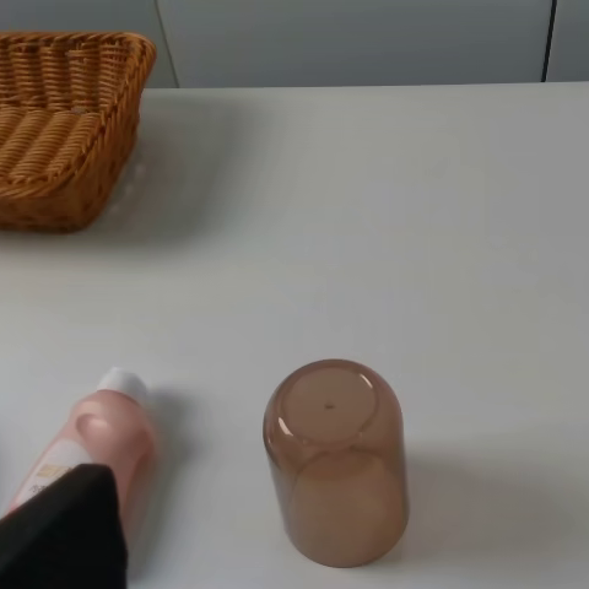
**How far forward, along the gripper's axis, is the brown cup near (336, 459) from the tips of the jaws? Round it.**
16 cm

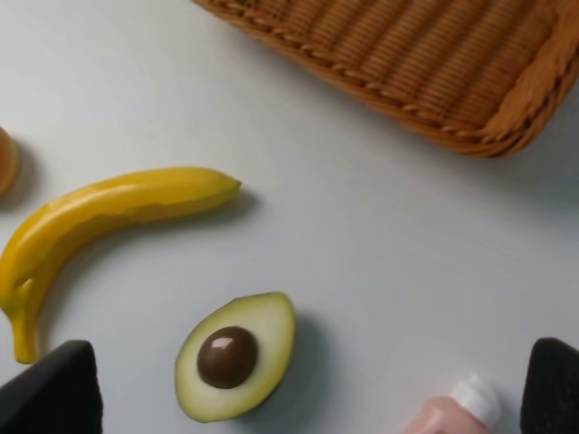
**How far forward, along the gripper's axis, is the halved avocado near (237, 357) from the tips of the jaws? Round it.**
17 cm

